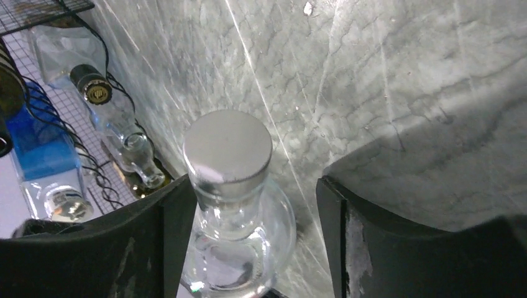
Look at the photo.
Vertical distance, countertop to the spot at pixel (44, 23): 6 cm
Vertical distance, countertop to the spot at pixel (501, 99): 0 cm
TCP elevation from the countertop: 3 cm
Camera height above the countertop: 8 cm
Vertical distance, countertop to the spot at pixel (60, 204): 14 cm
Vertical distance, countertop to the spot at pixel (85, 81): 6 cm
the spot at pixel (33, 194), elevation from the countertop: 16 cm
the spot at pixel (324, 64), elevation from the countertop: 0 cm
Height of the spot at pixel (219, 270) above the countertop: 7 cm
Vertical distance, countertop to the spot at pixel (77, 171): 12 cm
